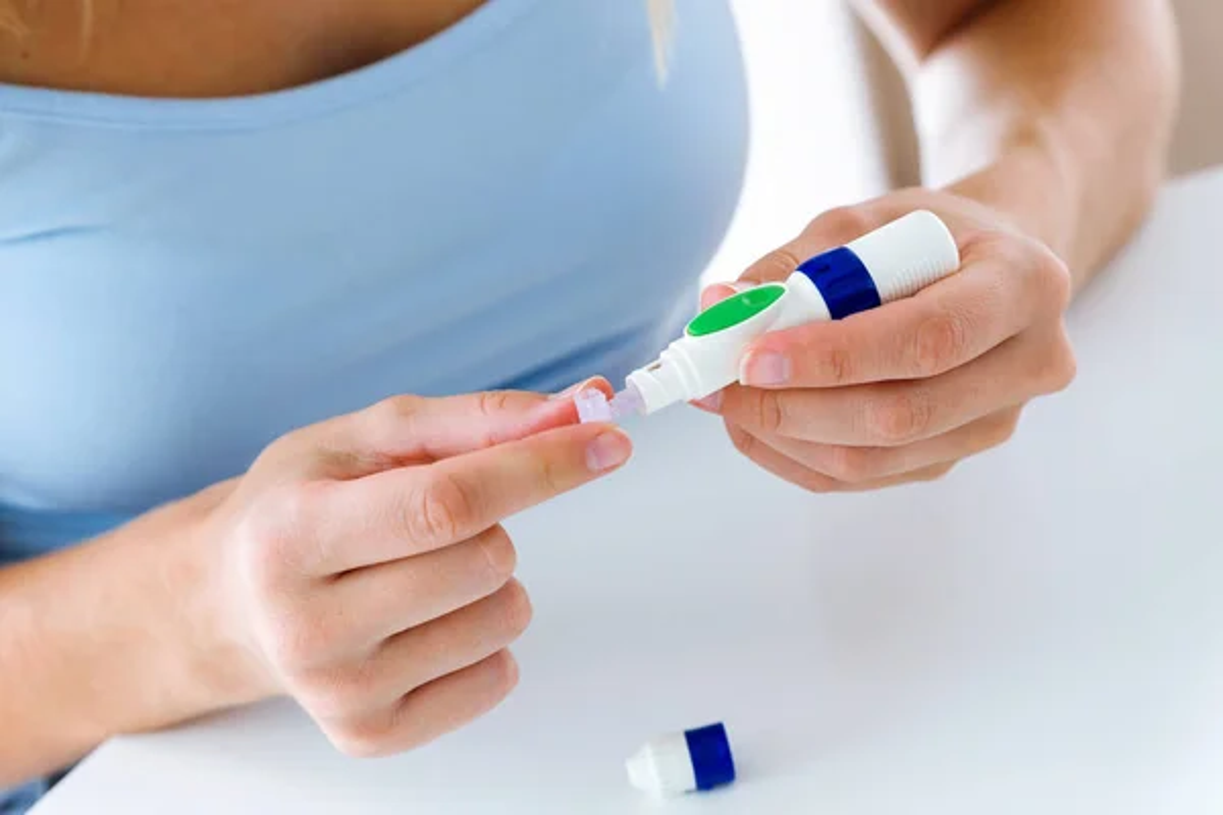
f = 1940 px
The estimate for the length of the blue bottle cap on table at pixel (683, 763) is 2.5 cm.
Measured across, the blue bottle cap on table at pixel (683, 763) comes to 1.4 cm.
The estimated depth of the blue bottle cap on table at pixel (683, 763) from the camera is 45.7 cm.
